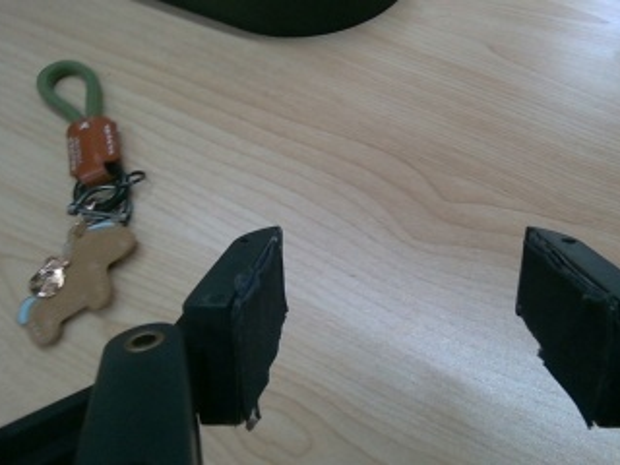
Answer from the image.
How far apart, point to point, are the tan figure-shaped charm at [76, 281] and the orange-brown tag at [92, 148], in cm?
7.1
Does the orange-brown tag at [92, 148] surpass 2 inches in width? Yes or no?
No.
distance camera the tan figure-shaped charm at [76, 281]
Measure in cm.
18.4
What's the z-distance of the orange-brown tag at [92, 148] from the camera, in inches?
8.3
